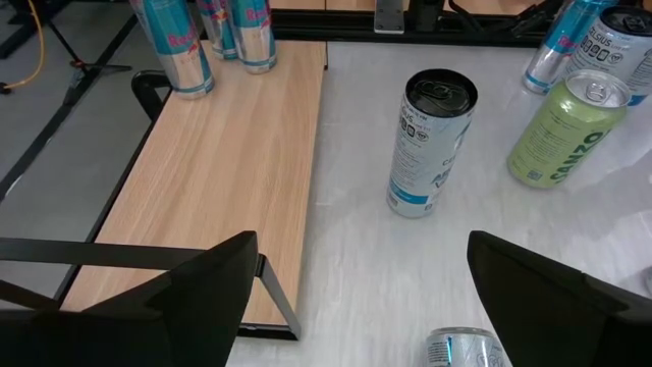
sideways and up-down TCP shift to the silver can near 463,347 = 3.5 inches right, 5.4 inches down.
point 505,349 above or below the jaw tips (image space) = Below.
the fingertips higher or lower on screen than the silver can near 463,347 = Higher.
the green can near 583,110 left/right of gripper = Right.
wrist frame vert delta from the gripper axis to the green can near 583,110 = 0.8 inches up.
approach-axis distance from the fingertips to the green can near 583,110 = 8.1 inches.
